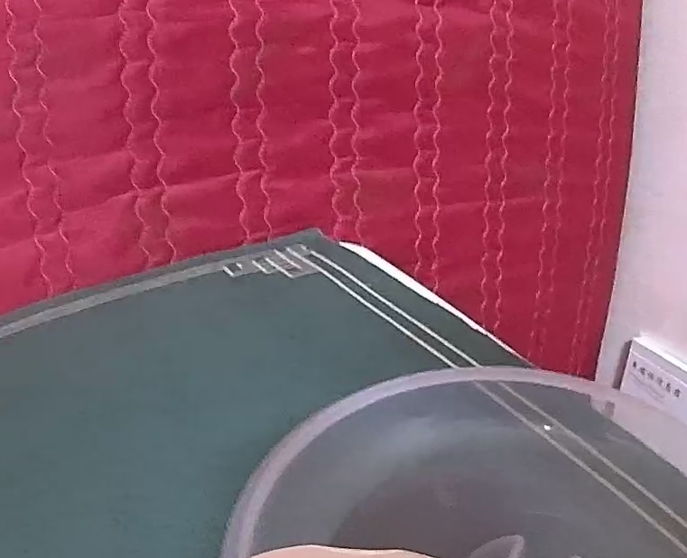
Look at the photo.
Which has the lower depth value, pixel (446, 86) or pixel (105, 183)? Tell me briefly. Weighing pixel (446, 86) against pixel (105, 183) for camera distance, the nearer is pixel (105, 183).
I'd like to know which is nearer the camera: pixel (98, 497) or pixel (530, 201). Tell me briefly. From the camera's viewpoint, the closer of pixel (98, 497) and pixel (530, 201) is pixel (98, 497).
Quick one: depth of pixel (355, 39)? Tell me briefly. The camera sees pixel (355, 39) at a depth of 0.540 meters.
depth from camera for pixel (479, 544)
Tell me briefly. From the lens, pixel (479, 544) is about 0.203 meters away.
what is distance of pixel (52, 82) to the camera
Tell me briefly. The range from the camera to pixel (52, 82) is 0.426 meters.
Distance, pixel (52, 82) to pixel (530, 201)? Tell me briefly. The Euclidean distance from pixel (52, 82) to pixel (530, 201) measures 0.566 meters.
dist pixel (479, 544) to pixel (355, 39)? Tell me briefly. A straight line from pixel (479, 544) to pixel (355, 39) would be 0.494 meters long.
